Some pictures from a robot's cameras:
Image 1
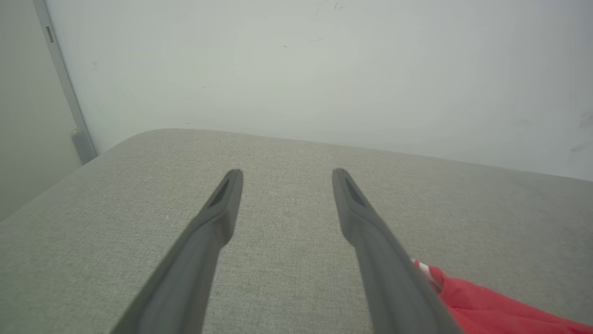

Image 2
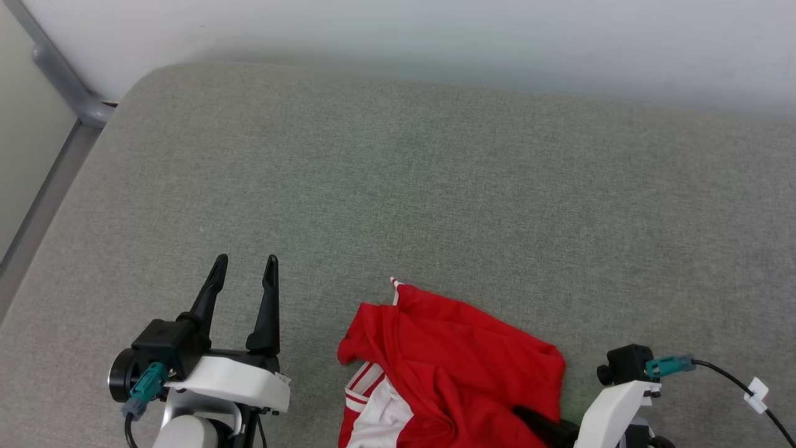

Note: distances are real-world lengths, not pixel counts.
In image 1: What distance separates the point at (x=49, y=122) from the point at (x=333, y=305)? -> about 853 mm
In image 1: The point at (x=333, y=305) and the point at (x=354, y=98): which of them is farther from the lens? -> the point at (x=354, y=98)
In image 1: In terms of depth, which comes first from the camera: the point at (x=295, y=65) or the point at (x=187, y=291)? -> the point at (x=187, y=291)
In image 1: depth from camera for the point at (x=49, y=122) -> about 599 mm
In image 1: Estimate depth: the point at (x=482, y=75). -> about 532 mm
